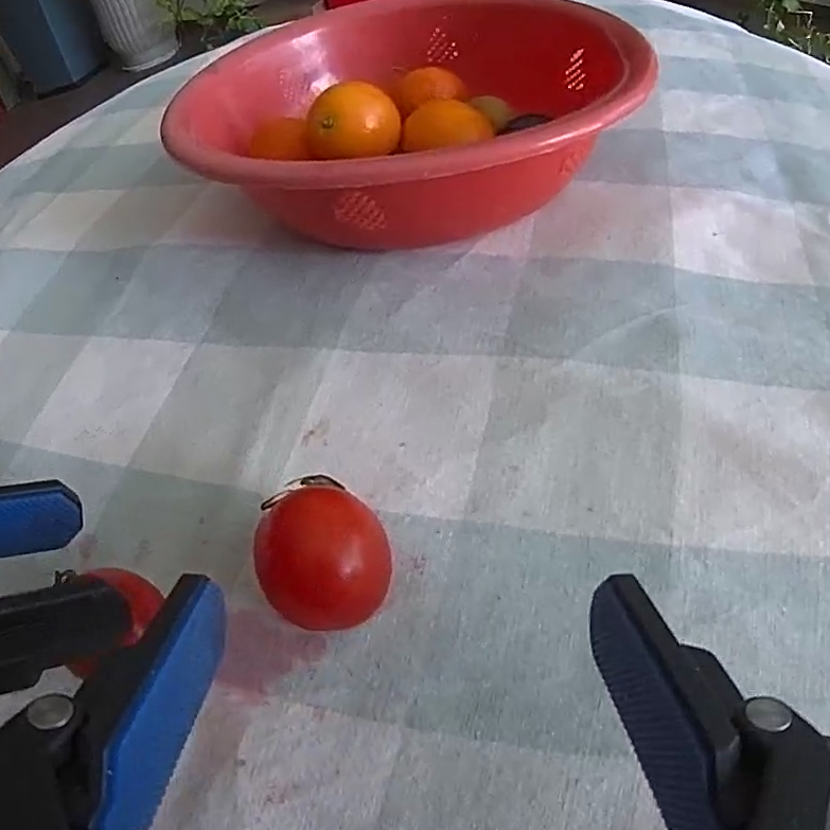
1. Looking at the picture, what's the actual width of the tomato at x=321, y=549? I need it in m.
0.030 m.
2. What's the camera depth reading for the tomato at x=321, y=549? I need it in m.
0.134 m.
